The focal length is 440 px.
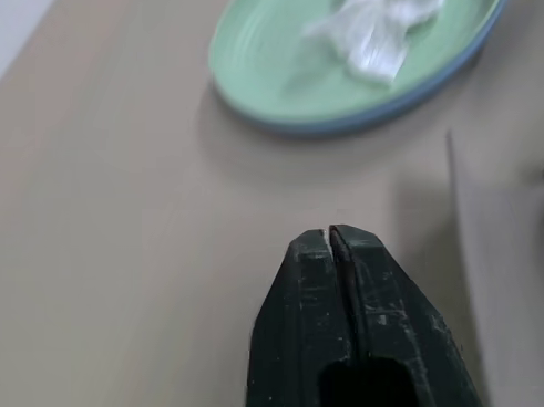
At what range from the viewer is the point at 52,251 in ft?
0.97

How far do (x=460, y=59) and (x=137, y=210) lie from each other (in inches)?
8.00

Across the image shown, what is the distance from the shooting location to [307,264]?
3.08 inches

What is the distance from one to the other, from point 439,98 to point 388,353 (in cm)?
18.7

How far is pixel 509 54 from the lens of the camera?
0.698ft

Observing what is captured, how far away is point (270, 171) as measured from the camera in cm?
24.5

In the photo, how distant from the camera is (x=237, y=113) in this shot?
0.28 meters

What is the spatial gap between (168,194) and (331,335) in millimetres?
222

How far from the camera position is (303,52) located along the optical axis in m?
0.27

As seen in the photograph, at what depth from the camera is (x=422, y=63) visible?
0.756 ft

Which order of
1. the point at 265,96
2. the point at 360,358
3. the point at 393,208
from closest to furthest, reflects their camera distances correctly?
the point at 360,358 < the point at 393,208 < the point at 265,96

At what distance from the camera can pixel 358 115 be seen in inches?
8.61

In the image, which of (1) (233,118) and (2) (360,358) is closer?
(2) (360,358)

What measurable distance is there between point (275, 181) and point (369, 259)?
16.5cm

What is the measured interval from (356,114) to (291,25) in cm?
10.8

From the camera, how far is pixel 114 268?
26.3cm

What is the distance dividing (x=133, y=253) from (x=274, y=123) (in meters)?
0.11

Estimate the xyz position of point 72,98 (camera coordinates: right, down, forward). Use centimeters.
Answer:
(-17.3, -9.1, 38.0)

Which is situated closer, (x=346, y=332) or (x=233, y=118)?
(x=346, y=332)

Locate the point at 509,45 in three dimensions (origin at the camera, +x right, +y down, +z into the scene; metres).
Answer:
(0.120, -0.080, 0.215)

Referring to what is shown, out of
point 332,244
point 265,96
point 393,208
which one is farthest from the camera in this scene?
point 265,96

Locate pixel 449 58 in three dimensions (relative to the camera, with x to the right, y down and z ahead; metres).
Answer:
(0.088, -0.072, 0.212)

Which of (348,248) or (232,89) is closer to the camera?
(348,248)
